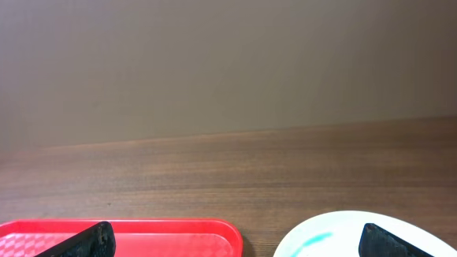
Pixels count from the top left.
Is the red tray at <173, 251> to the gripper's left or to its right? Return JSON. -> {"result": "left"}
Tell me whether the jaws would still fall short of the red tray at <173, 251> once pushed 30 cm along their axis. Return JSON. -> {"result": false}
camera view, up or down, to get the fingers pointed at the red tray at <173, 251>
Return JSON. -> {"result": "down"}
